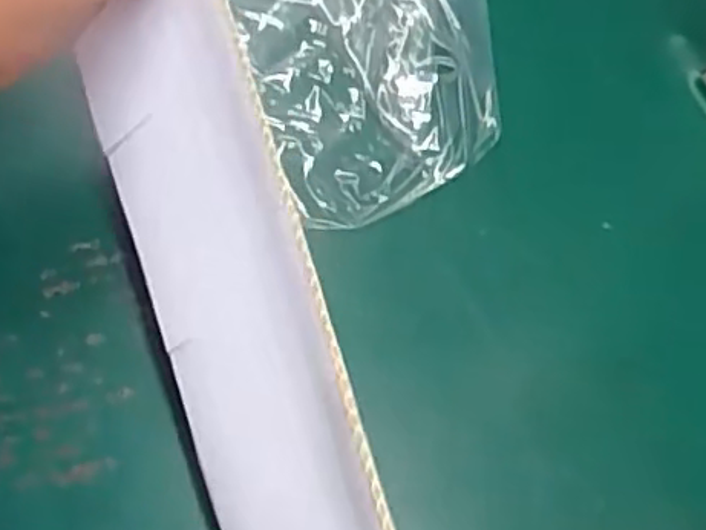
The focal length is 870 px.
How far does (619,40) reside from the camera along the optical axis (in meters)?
0.49

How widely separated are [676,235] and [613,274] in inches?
1.48

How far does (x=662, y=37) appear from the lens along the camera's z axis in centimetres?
48.7

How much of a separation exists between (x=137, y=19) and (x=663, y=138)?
0.908 feet

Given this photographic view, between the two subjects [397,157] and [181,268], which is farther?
[397,157]

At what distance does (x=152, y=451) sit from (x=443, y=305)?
151 mm

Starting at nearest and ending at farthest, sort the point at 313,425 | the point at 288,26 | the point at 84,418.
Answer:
the point at 313,425 → the point at 84,418 → the point at 288,26

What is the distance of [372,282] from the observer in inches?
16.29

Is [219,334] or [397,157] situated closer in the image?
[219,334]

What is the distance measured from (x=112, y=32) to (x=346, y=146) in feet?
0.46

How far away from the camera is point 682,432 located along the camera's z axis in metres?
0.40

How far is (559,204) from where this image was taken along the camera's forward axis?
1.472 ft

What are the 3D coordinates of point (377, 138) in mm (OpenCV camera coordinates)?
(11, -64, 444)

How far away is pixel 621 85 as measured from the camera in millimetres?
485

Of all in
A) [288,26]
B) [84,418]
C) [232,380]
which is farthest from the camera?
[288,26]

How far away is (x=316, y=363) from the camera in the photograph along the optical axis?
28.1 cm

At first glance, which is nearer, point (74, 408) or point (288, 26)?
point (74, 408)

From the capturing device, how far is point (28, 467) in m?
0.36

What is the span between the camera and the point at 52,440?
37.1 cm

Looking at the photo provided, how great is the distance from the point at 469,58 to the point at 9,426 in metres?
0.28

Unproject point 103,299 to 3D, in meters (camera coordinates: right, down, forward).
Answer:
(-0.119, 0.016, 0.401)

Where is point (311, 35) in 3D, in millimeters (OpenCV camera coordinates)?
(-23, -122, 467)

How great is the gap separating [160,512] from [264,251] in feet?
0.46
